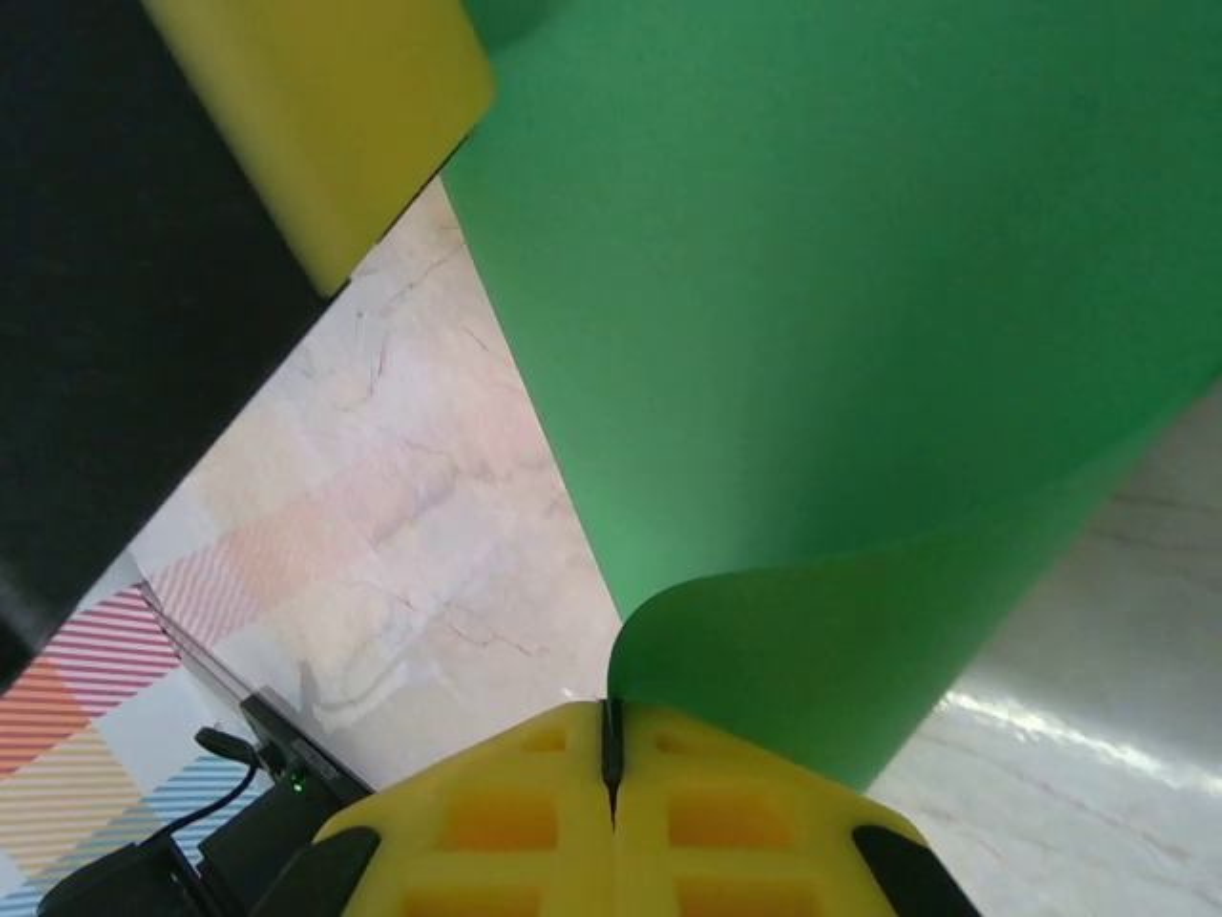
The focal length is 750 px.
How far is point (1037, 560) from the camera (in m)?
0.078
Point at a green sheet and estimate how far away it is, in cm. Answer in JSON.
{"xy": [854, 277], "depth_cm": 7.7}
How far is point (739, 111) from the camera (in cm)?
7.7
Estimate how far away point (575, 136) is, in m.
0.092
